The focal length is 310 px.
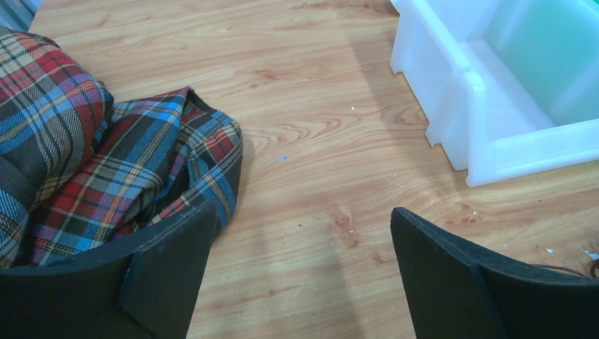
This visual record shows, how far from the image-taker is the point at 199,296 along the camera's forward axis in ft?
0.678

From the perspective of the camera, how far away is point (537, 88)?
0.266m

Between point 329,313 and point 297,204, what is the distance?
8.1 centimetres

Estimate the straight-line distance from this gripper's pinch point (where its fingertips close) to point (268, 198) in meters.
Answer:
0.097

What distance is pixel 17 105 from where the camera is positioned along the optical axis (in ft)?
0.566

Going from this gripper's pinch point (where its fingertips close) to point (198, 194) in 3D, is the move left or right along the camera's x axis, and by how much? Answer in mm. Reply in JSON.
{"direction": "left", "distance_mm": 71}

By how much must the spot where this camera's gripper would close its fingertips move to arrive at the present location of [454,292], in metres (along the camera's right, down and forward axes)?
(0.043, 0.016, -0.064)

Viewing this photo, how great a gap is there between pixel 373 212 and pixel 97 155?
0.639 ft

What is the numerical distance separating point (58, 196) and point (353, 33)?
30.8 centimetres

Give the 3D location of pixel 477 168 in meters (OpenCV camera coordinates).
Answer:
(0.113, -0.003, 0.199)

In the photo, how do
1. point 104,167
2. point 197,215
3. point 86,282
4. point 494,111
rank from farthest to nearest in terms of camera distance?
point 494,111
point 104,167
point 197,215
point 86,282

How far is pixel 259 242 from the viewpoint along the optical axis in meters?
0.224

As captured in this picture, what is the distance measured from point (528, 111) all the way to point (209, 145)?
274 mm

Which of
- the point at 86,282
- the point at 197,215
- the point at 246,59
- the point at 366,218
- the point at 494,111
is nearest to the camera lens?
the point at 86,282

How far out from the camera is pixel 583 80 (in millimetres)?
225

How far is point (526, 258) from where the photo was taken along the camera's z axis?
0.669 feet

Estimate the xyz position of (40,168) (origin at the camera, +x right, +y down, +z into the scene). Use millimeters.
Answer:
(-138, -2, 158)

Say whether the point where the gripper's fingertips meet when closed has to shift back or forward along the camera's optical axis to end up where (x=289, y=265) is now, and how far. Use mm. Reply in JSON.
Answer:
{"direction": "forward", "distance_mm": 64}

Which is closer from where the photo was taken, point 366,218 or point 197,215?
point 197,215

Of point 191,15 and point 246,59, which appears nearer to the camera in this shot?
point 246,59

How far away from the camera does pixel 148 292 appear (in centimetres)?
8.7

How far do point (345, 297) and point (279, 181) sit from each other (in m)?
0.102

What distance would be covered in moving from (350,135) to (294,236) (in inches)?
4.01

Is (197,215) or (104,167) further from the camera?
(104,167)

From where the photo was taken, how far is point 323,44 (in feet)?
1.093

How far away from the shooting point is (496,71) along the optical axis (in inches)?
11.47

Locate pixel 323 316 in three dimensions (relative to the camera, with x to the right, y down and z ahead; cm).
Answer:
(1.2, 9.3, 19.5)
